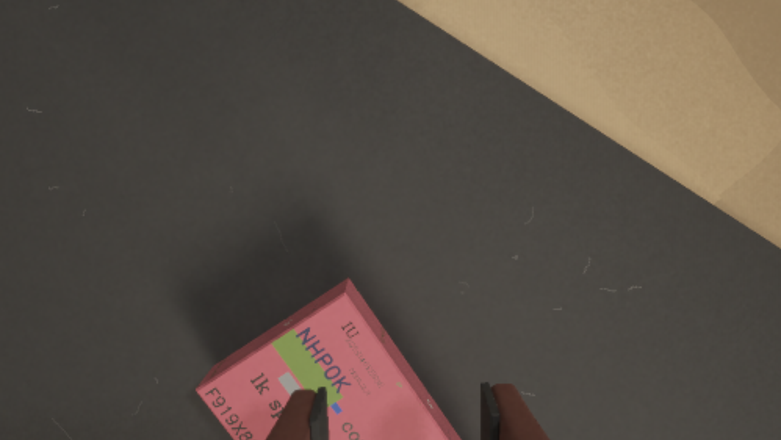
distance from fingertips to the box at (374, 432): 2.0 in.
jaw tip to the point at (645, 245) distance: 4.6 in.
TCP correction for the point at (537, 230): Right 2.0 in / up 1.4 in.
